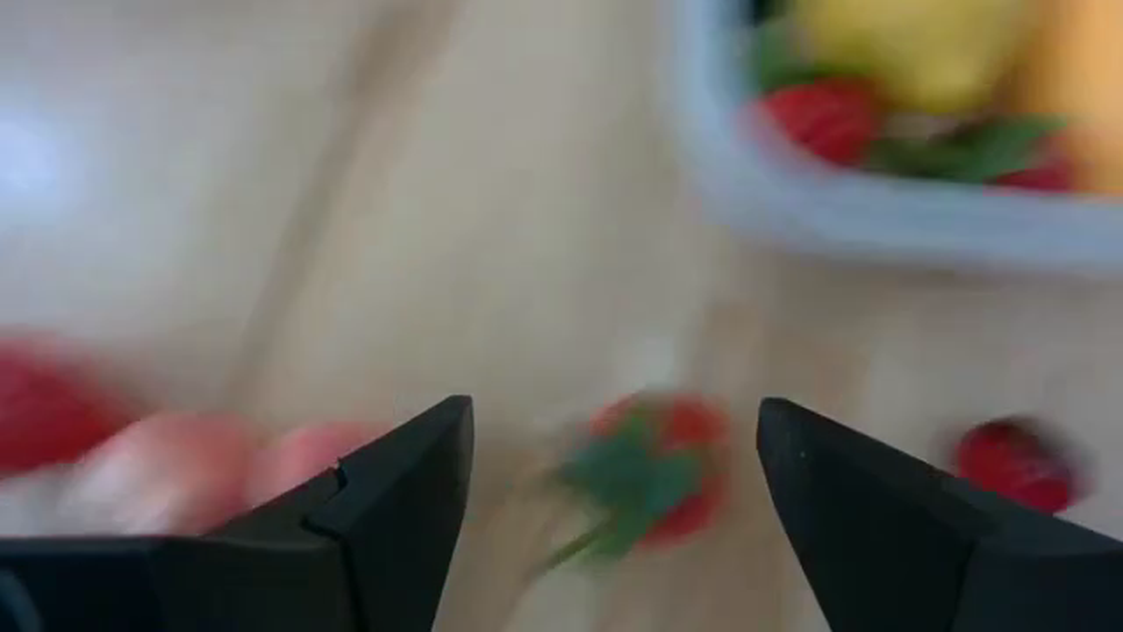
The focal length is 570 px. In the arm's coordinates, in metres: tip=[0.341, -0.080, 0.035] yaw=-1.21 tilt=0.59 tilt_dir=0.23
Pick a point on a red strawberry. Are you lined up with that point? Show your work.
Red strawberry: pixel (825, 111)
Going straight down, the gripper lands at: (615, 422)
Offset right in the image ≈ 0.051 m
Offset up in the image ≈ 0.072 m
Image right, in the arm's axes = (cos(yaw), sin(yaw)) = (cos(-1.21), sin(-1.21)) = (0.353, -0.936)
Image up, in the arm's axes = (-sin(yaw), cos(yaw)) = (0.936, 0.353)
Move = offset right × image right + offset up × image up = 0.051 × (0.353, -0.936) + 0.072 × (0.936, 0.353) = (0.085, -0.022) m
New position = tip + move = (0.341, -0.080) + (0.085, -0.022) = (0.426, -0.102) m
Distance to move = √(0.085² + (-0.022)²) = 0.088 m
Lined up (within 0.02 m)? 0.088 ≥ 0.02, so no
